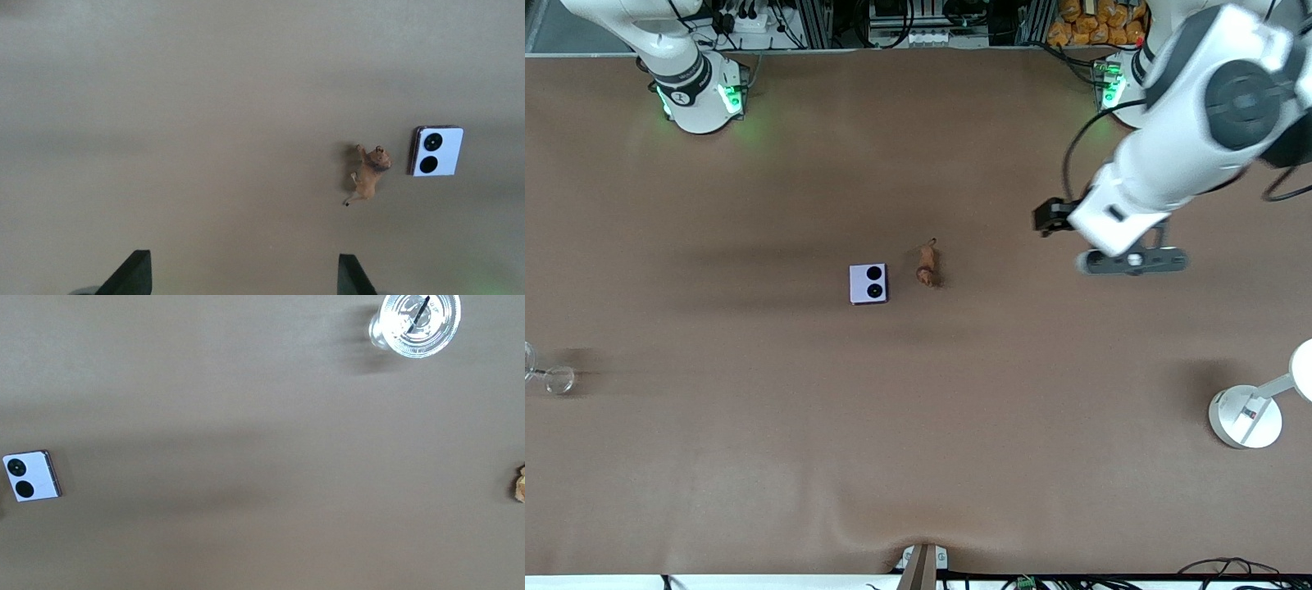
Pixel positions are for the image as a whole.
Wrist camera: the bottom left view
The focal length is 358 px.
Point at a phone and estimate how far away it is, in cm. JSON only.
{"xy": [30, 476], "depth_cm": 61.2}
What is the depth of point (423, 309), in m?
0.418
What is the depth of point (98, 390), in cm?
58.6
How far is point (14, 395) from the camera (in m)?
0.589
